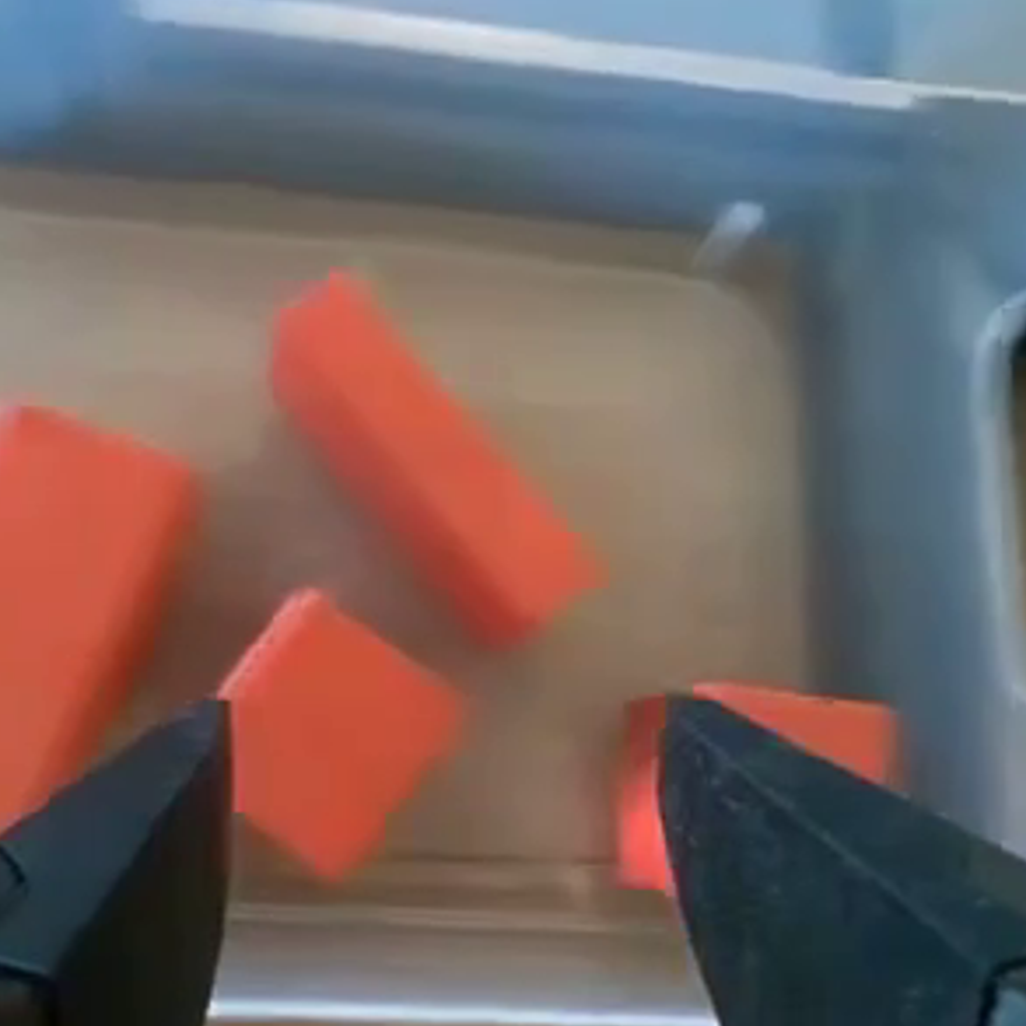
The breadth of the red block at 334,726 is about 1.2 inches.
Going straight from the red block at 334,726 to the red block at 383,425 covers 1.8 inches.
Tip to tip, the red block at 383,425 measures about 2.4 inches.
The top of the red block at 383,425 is 1.3 inches above the table.
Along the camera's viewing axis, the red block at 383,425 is 6.8 inches out.
